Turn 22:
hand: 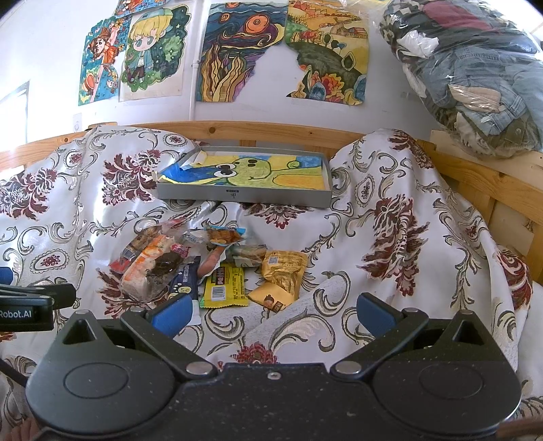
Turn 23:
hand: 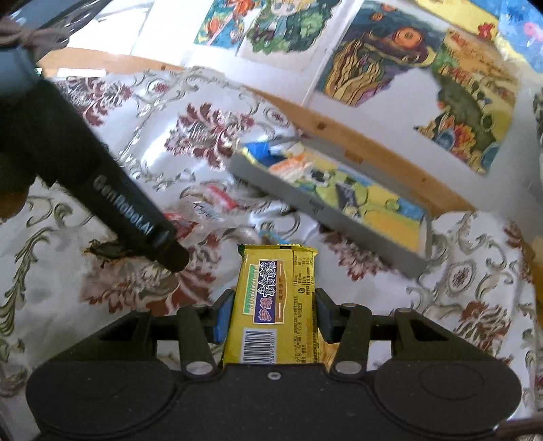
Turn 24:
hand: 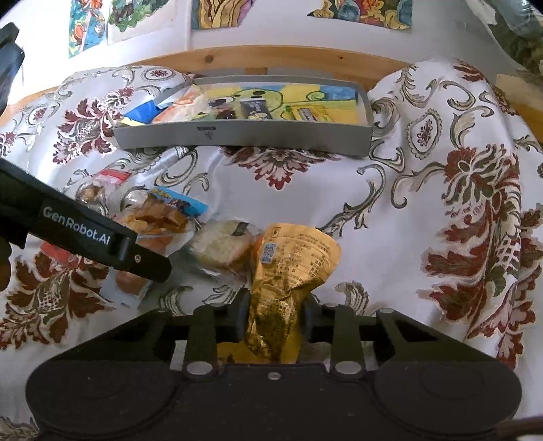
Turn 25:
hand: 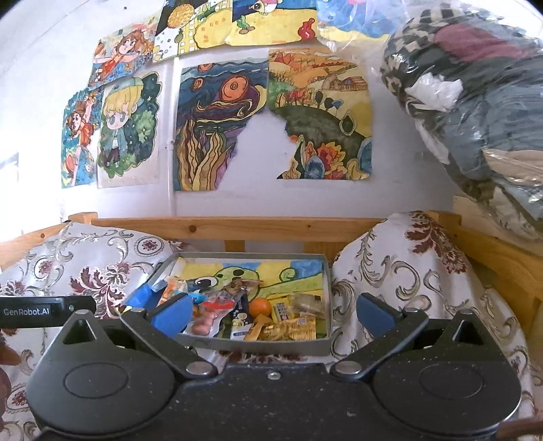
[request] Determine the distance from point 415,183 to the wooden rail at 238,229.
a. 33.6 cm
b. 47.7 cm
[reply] b. 47.7 cm
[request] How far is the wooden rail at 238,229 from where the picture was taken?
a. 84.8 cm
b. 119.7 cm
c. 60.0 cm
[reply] c. 60.0 cm
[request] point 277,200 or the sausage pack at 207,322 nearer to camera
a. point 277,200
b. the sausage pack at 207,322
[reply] b. the sausage pack at 207,322
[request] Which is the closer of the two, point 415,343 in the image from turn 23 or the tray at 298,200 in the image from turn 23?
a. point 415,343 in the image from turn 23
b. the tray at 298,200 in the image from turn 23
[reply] a. point 415,343 in the image from turn 23
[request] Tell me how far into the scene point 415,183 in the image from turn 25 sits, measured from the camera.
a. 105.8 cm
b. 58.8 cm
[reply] b. 58.8 cm
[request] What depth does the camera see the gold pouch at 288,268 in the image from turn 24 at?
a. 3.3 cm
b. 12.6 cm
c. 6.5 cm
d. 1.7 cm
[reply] b. 12.6 cm
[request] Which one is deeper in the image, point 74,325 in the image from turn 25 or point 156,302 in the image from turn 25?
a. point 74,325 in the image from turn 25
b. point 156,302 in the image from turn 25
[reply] b. point 156,302 in the image from turn 25
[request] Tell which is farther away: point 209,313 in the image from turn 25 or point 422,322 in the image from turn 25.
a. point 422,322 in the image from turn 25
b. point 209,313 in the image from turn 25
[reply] b. point 209,313 in the image from turn 25
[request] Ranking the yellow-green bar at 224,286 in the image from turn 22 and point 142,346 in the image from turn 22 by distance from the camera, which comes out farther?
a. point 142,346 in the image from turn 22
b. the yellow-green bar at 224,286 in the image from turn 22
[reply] b. the yellow-green bar at 224,286 in the image from turn 22
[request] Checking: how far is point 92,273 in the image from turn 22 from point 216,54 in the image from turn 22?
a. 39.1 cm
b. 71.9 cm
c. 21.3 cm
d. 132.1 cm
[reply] b. 71.9 cm
